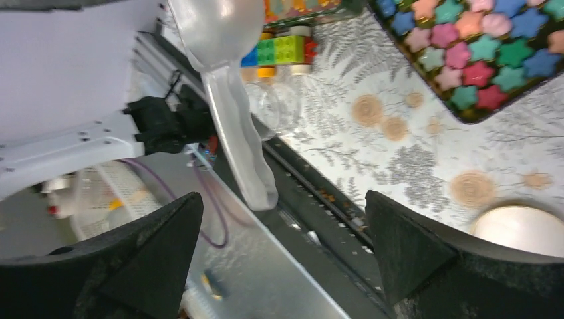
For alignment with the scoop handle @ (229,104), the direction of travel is left.
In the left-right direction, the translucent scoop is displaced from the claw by 0.03 m to the left.
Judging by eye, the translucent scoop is 0.15 m from the camera.
